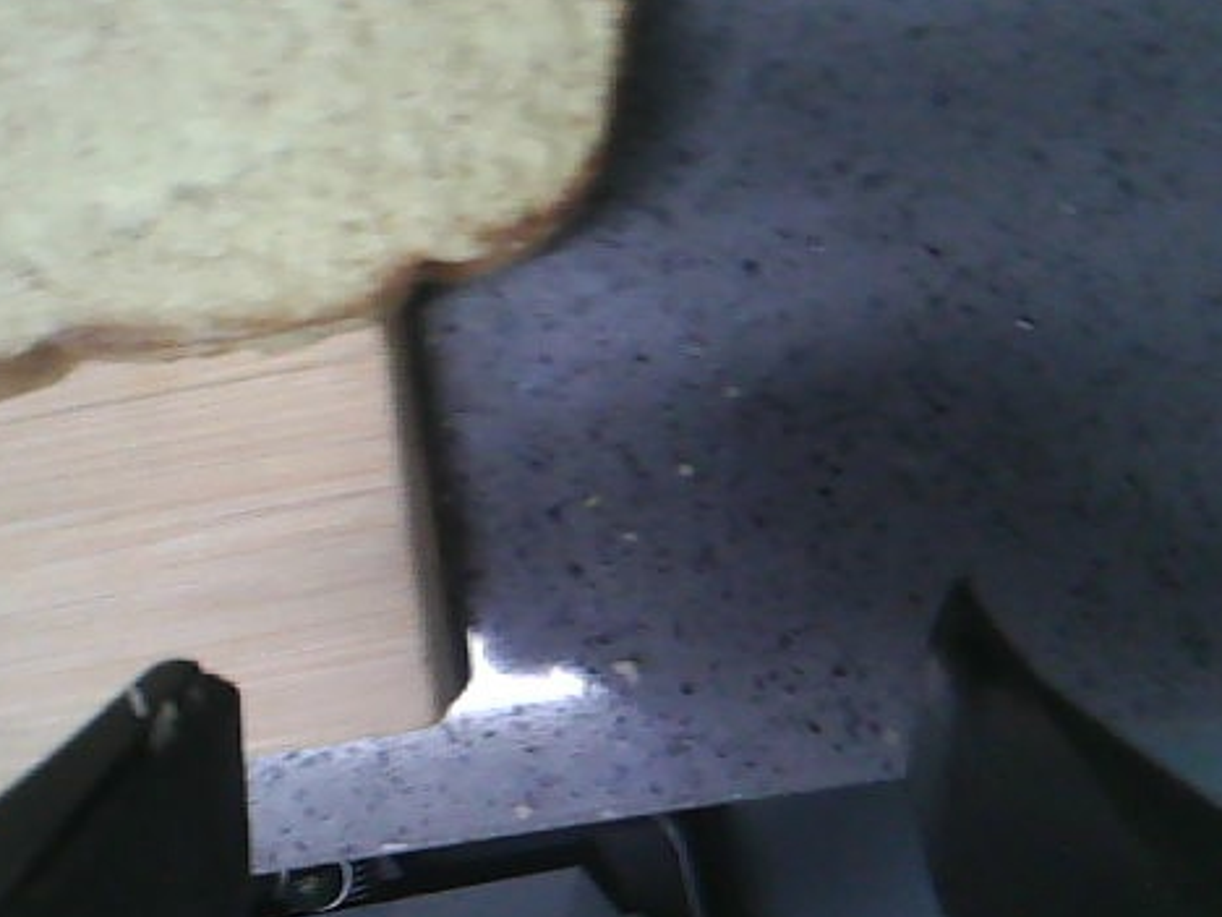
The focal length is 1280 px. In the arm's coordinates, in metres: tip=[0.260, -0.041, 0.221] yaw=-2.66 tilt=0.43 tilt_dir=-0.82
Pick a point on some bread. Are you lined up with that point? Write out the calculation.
Bread: at (150, 71)
Where the gripper would land: (650, 603)
Gap right in the picture ≈ -0.077 m
Gap up in the picture ≈ 0.091 m
Picture right, in the arm's axes = (cos(yaw), sin(yaw)) = (cos(-2.66), sin(-2.66)) = (-0.886, -0.463)
Picture up, in the arm's axes = (-sin(yaw), cos(yaw)) = (0.463, -0.886)
Move = gap right · picture right + gap up · picture up = -0.077 · (-0.886, -0.463) + 0.091 · (0.463, -0.886) = (0.110, -0.045) m
Target = tip + move = (0.260, -0.041) + (0.110, -0.045) = (0.370, -0.086) m
Distance to move = √(0.110² + (-0.045)²) = 0.119 m
Lined up (within 0.02 m)? 0.119 ≥ 0.02, so no
